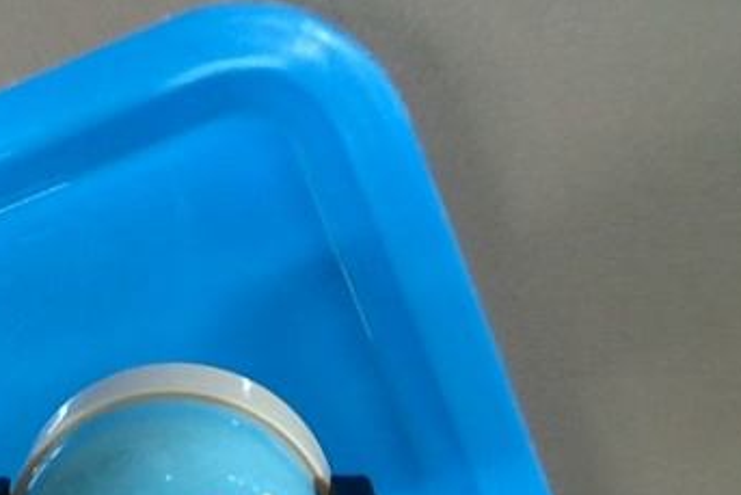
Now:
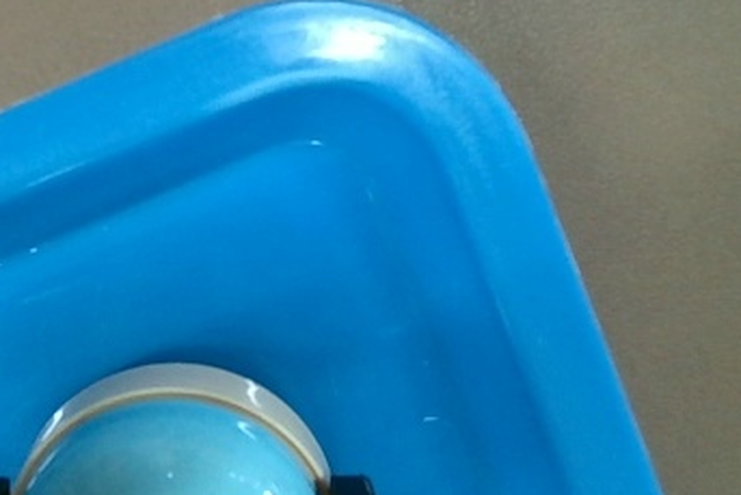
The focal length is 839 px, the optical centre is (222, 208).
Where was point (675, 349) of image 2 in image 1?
[549, 284]
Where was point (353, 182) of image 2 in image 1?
[285, 146]
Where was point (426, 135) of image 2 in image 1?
[328, 110]
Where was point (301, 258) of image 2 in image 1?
[243, 207]
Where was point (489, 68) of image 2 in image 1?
[397, 53]
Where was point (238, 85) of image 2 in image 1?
[181, 71]
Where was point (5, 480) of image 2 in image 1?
on the gripper
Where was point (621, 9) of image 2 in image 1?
[506, 6]
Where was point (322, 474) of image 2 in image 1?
on the gripper
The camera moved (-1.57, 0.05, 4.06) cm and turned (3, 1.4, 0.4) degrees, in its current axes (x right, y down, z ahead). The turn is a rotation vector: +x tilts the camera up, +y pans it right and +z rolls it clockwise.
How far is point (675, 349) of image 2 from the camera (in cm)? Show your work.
In image 1: (549, 284)
Lens distortion: small
With the camera's turn undone = (549, 284) rotated by (-3, -1.4, -0.4) degrees = (528, 325)
Shift in x = 528 - 675 = -147 px
Pixels from centre = 528 - 222 = 306 px
Depth = (focal length × move right - pixels from centre × move ahead) / shift = (839 × (-1.57) - 306 × 4.06) / (-147) = (-1317.23 - 1242.36) / (-147) = -2559.59 / (-147) = 17.4 cm
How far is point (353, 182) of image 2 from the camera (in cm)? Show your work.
In image 1: (285, 146)
Lens distortion: small
With the camera's turn undone = (285, 146) rotated by (-3, -1.4, -0.4) degrees = (264, 190)
Shift in x = 264 - 353 = -89 px
Pixels from centre = 264 - 222 = 42 px
Depth = (focal length × move right - pixels from centre × move ahead) / shift = (839 × (-1.57) - 42 × 4.06) / (-89) = (-1317.23 - 170.52) / (-89) = -1487.75 / (-89) = 16.7 cm
